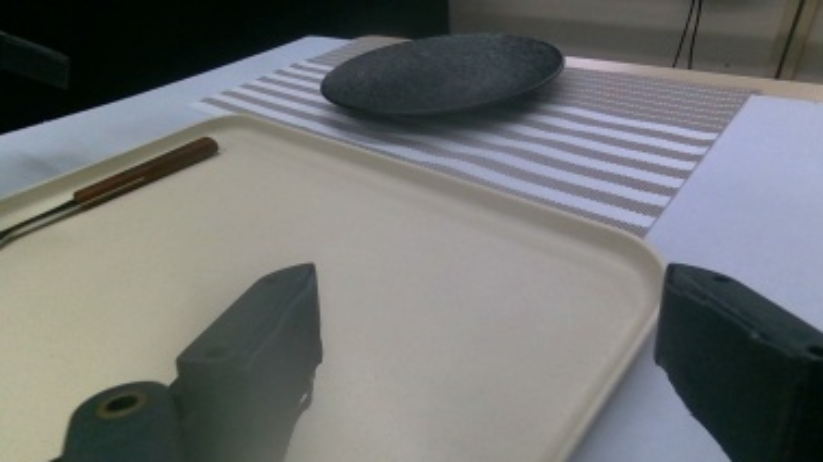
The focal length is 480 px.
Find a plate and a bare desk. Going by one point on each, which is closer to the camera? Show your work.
Plate: at (443, 73), depth ≈ 44.0 cm
Bare desk: at (813, 197), depth ≈ 24.0 cm
Depths: 24.0 < 44.0
Closer to the camera: bare desk
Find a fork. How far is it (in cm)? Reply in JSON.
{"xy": [125, 184], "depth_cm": 32.1}
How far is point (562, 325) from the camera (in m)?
0.185
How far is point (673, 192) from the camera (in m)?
0.257
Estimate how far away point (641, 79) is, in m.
0.391
